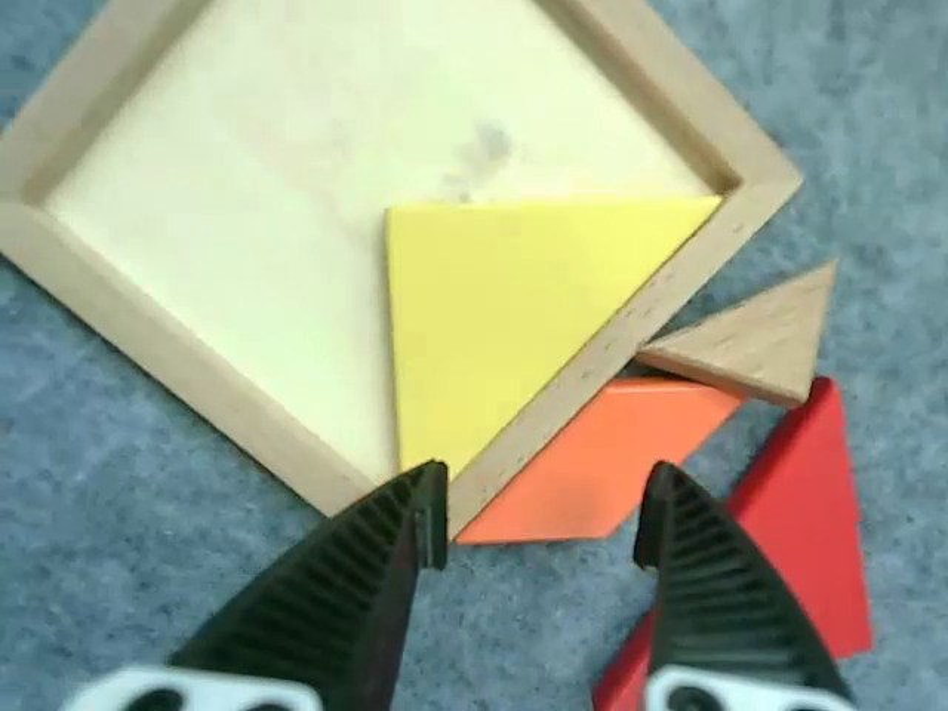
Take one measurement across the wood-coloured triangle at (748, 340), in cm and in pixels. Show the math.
Actual size ≈ 2.2 cm
Edge pixels: (733, 307), (777, 403)
Size in pixels = √((777 − 733)² + (403 − 307)²) = 106 px
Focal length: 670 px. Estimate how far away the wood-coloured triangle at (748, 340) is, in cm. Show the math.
Depth = focal length × actual size ÷ size in pixels = 670 × 2.2 ÷ 106 = 13.9 cm
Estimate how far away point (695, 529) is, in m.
0.101
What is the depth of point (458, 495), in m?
0.144
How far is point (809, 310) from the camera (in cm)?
14.0
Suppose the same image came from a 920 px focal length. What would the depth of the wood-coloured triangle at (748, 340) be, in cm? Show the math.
Depth = focal length × actual size ÷ size in pixels = 920 × 2.2 ÷ 106 = 19.1 cm
